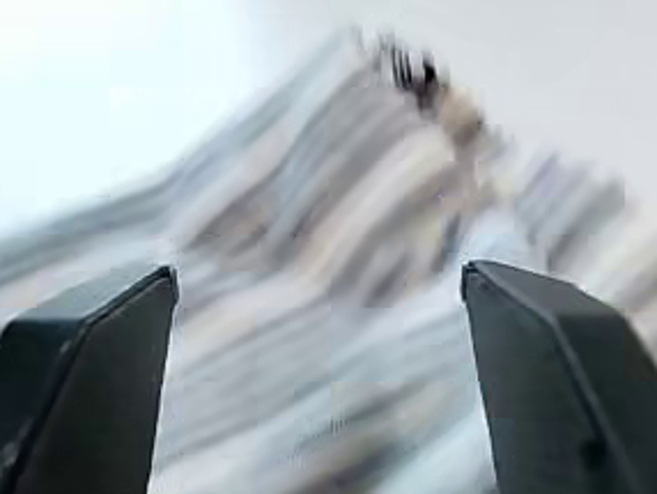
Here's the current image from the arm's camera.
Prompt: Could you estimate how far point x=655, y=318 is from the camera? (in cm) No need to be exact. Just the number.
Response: 17

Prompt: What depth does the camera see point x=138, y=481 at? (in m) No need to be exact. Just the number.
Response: 0.09

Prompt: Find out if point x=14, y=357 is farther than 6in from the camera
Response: Nope

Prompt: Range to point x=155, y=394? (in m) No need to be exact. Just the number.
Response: 0.09

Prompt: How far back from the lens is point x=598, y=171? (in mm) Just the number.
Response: 202

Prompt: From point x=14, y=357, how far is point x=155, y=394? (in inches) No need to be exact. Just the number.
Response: 1

